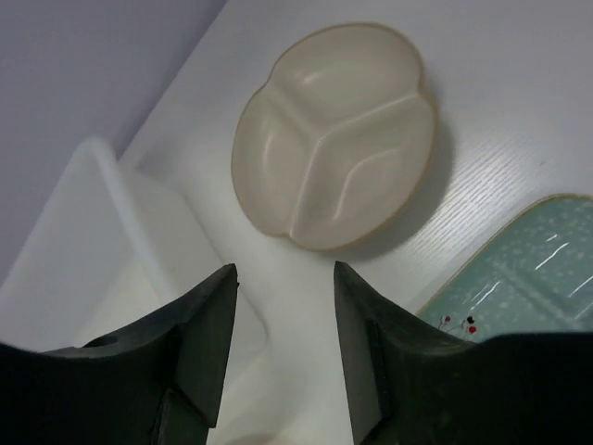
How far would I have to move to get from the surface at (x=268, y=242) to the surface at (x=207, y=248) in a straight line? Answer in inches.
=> 2.8 inches.
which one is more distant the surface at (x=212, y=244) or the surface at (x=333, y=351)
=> The surface at (x=212, y=244).
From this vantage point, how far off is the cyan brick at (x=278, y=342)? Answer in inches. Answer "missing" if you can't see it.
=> missing
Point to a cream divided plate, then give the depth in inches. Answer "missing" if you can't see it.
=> (x=335, y=134), 13.2 inches
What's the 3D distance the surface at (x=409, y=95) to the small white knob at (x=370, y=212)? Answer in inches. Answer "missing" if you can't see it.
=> missing
